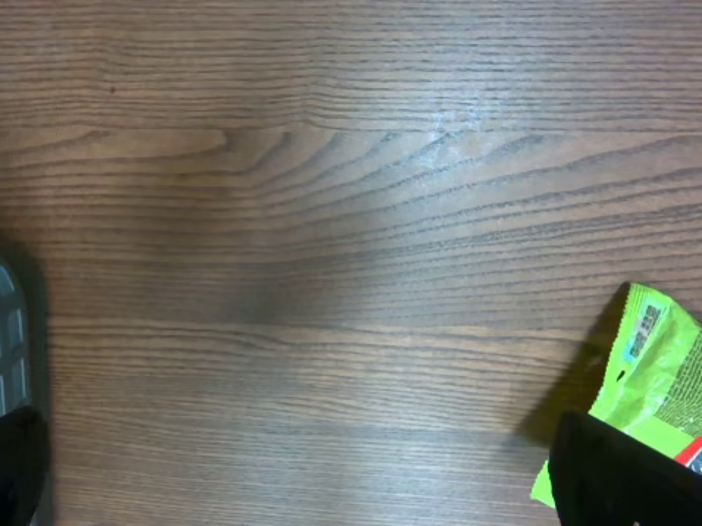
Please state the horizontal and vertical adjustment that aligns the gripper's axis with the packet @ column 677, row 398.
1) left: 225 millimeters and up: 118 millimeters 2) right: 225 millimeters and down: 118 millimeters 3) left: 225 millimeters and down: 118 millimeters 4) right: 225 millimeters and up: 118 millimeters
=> 2)
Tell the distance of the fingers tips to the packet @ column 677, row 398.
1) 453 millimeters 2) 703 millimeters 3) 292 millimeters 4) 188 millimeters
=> 3)
